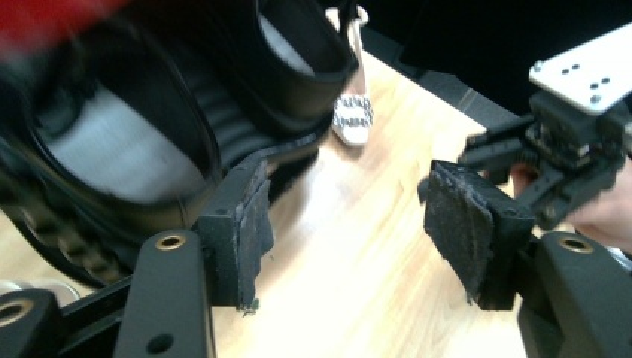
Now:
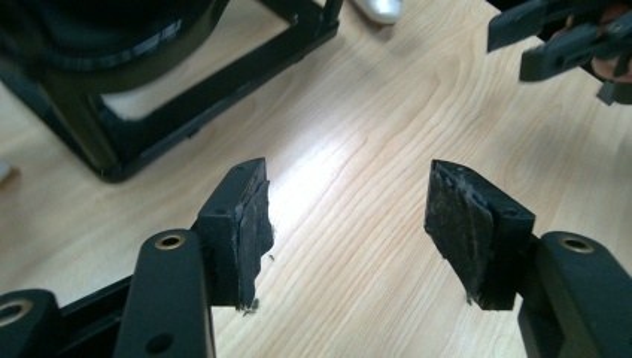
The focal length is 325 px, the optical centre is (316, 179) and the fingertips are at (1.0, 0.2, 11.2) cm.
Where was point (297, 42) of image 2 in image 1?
[286, 175]
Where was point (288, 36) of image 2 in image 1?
[279, 174]
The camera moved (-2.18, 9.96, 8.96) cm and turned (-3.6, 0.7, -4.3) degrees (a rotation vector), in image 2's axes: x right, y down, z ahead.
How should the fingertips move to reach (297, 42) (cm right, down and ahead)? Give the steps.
Match in image 1: (286, 175)
Lens distortion: small
Without the rotation = (286, 175) rotated by (3.6, -0.7, 4.3) degrees = (283, 152)
Parallax in y = 152 - 42 = 110 px
Pixels from centre = 152 - 179 = -27 px
Depth = (focal length * move down - pixels from centre * move ahead) / parallax = (325 * 9.96 - (-27) * 8.96) / 110 = (3237 - (-241.92)) / 110 = 3478.92 / 110 = 31.6 cm
Right of the camera = (x - centre x) * depth / focal length = (297 - 316) * 31.6 / 325 = -1.8 cm
Down from the camera = (y - centre y) * depth / focal length = (42 - 179) * 31.6 / 325 = -13.3 cm
From the fingertips = (right, down, depth) - fingertips = (-1.8, -13.3, 31.6) - (1.0, 0.2, 11.2) = (-2.8, -13.5, 20.4) cm
Would the fingertips close on that exact spot? no
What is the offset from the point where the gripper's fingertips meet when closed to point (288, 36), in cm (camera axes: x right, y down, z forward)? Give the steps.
Match in image 1: (279, 174)
Lens distortion: small
Without the rotation = (279, 174) rotated by (3.6, -0.7, 4.3) degrees = (276, 151)
Parallax in y = 151 - 36 = 115 px
Pixels from centre = 151 - 179 = -28 px
Depth = (focal length * move down - pixels from centre * move ahead) / parallax = (325 * 9.96 - (-28) * 8.96) / 115 = (3237 - (-250.88)) / 115 = 3487.88 / 115 = 30.3 cm
Right of the camera = (x - centre x) * depth / focal length = (288 - 316) * 30.3 / 325 = -2.6 cm
Down from the camera = (y - centre y) * depth / focal length = (36 - 179) * 30.3 / 325 = -13.3 cm
From the fingertips = (right, down, depth) - fingertips = (-2.6, -13.3, 30.3) - (1.0, 0.2, 11.2) = (-3.6, -13.5, 19.1) cm
Would the fingertips close on that exact spot? no
